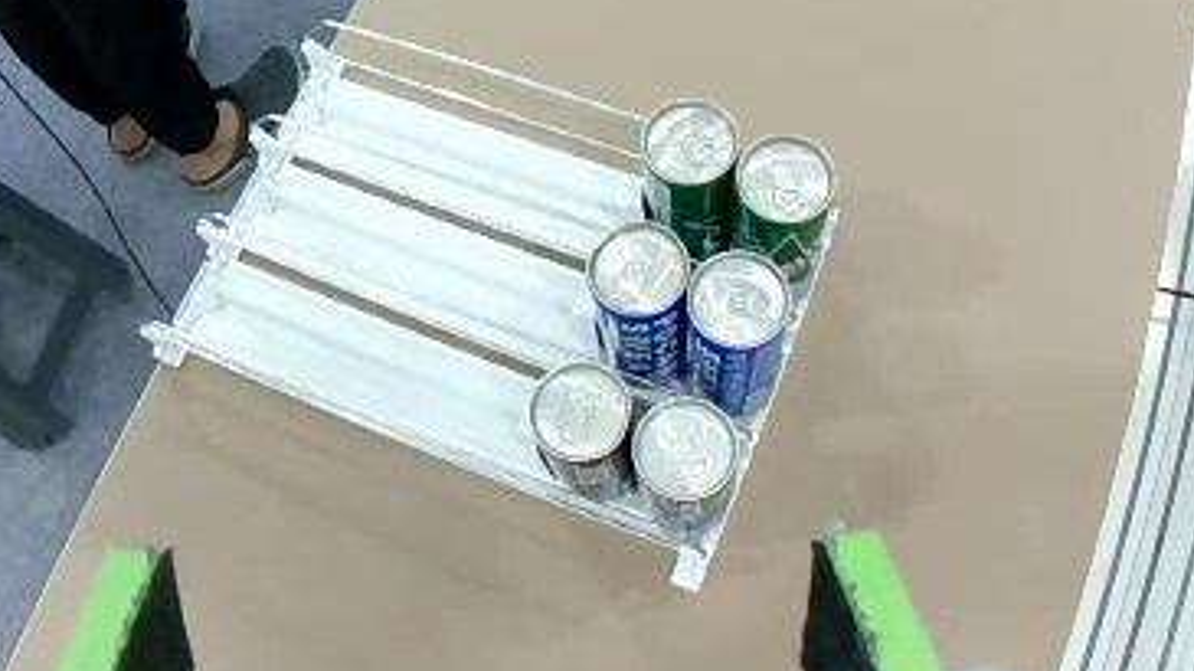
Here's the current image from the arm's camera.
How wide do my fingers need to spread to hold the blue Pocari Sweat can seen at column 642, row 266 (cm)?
4.4
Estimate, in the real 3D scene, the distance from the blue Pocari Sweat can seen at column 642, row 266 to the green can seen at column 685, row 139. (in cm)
7.6
